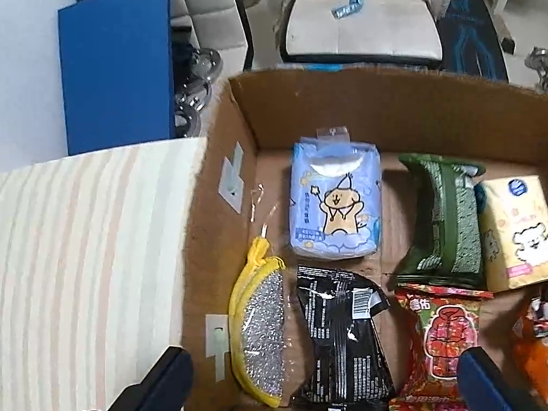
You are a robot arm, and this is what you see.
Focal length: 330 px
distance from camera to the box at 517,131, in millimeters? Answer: 250 mm.
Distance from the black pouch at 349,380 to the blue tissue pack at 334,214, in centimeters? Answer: 12.8 cm.
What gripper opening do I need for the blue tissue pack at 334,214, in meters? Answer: 0.072 m.
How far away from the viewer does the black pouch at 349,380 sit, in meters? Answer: 0.236 m.
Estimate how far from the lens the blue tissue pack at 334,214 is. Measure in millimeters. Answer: 257 mm.
